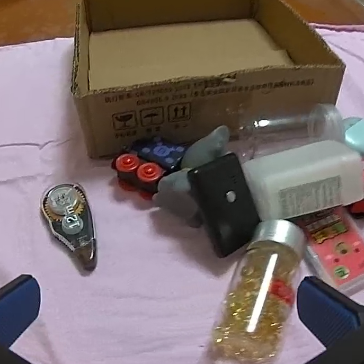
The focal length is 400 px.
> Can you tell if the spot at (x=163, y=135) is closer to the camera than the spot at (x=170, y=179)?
no
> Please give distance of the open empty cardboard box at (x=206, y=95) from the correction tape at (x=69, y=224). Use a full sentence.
The distance from the open empty cardboard box at (x=206, y=95) to the correction tape at (x=69, y=224) is 0.157 m.
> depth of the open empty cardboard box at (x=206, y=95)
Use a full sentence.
From where the picture was taken, the open empty cardboard box at (x=206, y=95) is about 0.332 m away.
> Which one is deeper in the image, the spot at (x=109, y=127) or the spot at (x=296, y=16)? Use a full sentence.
Comparing the spot at (x=109, y=127) and the spot at (x=296, y=16), the more distant object is the spot at (x=296, y=16).
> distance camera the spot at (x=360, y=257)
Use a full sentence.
The spot at (x=360, y=257) sits 0.283 m from the camera.
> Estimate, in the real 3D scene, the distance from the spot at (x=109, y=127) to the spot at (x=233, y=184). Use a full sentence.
The distance from the spot at (x=109, y=127) to the spot at (x=233, y=184) is 0.120 m.
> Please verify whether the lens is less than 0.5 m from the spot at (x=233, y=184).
yes
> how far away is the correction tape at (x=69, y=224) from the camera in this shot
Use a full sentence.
Relative to the camera, the correction tape at (x=69, y=224) sits at a depth of 0.302 m.
